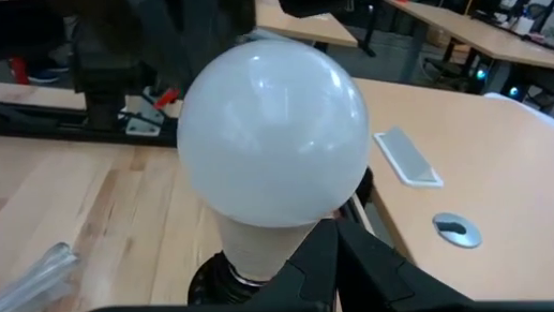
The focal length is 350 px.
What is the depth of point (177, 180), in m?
0.509
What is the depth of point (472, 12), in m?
3.423
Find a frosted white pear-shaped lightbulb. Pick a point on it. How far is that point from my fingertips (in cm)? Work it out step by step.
Where the fingertips would meet: at (344, 232), depth ≈ 10.9 cm
Frosted white pear-shaped lightbulb: at (274, 122), depth ≈ 8.7 cm
Forward = object depth - fingertip depth = 8.7 - 10.9 = -2.2 cm
Right of the fingertips ≈ -1.9 cm
Down from the fingertips ≈ -3.1 cm
Total distance = √(forward² + right² + down²) = √((-2.2)² + (-1.9)² + (-3.1)²) = 4.2 cm
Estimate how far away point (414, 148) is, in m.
0.682
